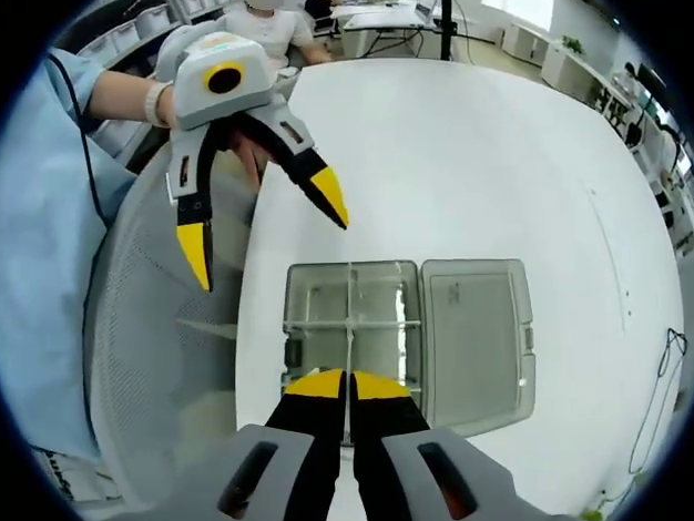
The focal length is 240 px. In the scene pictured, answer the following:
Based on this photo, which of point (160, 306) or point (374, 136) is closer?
point (160, 306)

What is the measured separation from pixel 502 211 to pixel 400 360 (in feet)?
0.73

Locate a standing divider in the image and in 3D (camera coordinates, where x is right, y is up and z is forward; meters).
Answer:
(380, 324), at (0.033, -0.062, 0.222)

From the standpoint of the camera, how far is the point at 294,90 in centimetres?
43.5

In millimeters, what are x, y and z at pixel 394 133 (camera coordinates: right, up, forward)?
(73, 198, 322)

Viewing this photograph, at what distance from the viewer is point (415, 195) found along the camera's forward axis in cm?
27.3

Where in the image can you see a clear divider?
(349, 286)

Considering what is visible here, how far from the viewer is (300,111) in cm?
38.5

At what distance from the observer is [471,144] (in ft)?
0.97

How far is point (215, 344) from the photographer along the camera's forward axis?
0.26 m

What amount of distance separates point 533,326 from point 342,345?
215 millimetres

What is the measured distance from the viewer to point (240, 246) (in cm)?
29.7

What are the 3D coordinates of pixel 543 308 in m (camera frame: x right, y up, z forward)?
(0.228, -0.054, 0.196)

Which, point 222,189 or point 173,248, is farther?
point 222,189

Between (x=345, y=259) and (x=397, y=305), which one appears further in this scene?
(x=345, y=259)

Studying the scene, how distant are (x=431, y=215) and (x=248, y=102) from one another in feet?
0.73

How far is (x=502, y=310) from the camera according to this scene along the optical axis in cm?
18.4

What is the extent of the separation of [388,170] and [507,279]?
201 mm

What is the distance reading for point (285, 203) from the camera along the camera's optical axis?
11.69 inches
